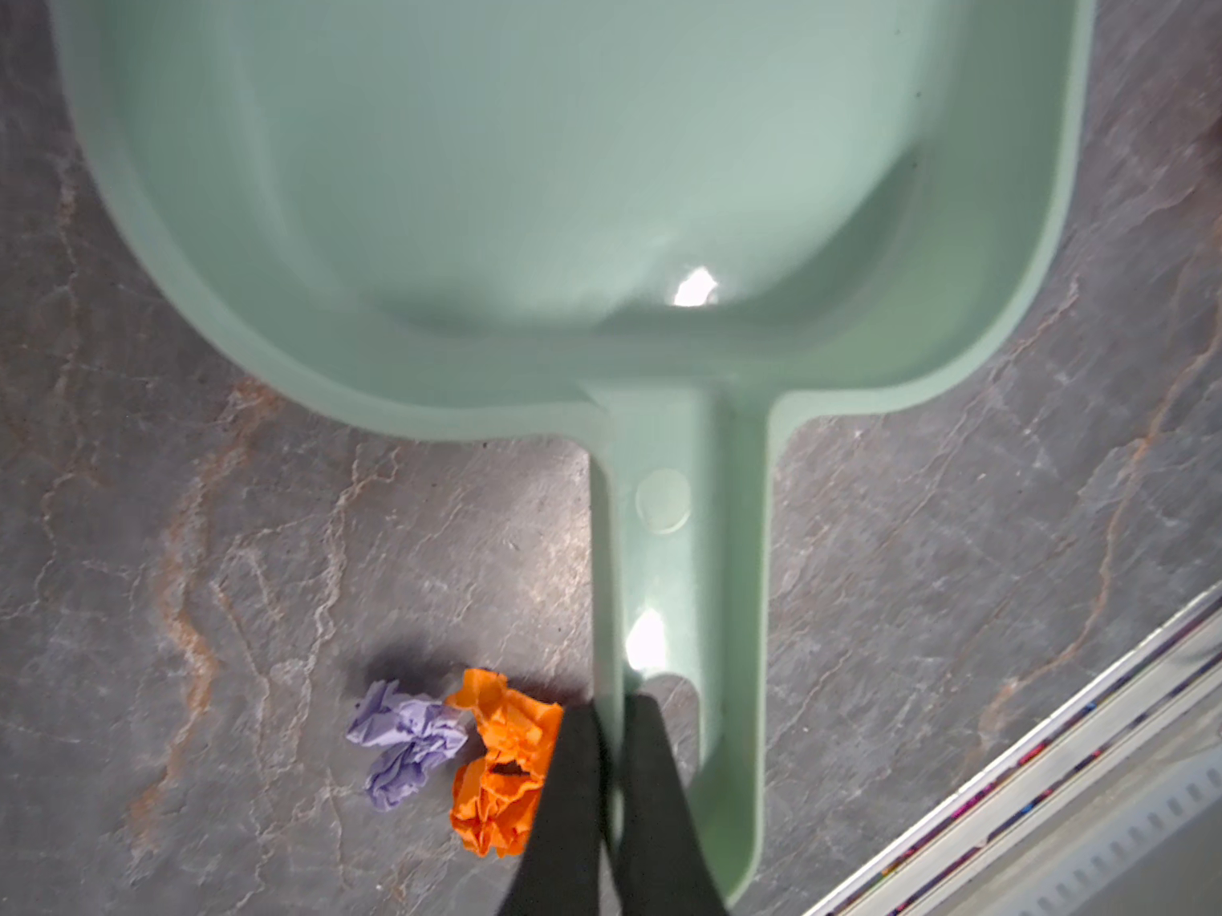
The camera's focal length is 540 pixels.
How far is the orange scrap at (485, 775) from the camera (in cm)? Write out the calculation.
Actual size ≈ 5.0 cm
Opposite edges: (466, 846), (510, 689)
Size in the image = sqrt((510 - 466)^2 + (846 - 689)^2) = 163 px
Distance from the camera = focal length * actual size / size in the image = 540 * 5.0 / 163 = 16.6 cm
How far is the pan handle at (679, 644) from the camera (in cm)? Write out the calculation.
Actual size ≈ 2.7 cm
Opposite edges: (594, 643), (765, 645)
Size in the image = sqrt((765 - 594)^2 + (645 - 643)^2) = 171 px
Distance from the camera = focal length * actual size / size in the image = 540 * 2.7 / 171 = 8.5 cm
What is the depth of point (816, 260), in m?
0.121
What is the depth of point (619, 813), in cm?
8.1
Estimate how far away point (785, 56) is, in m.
0.116
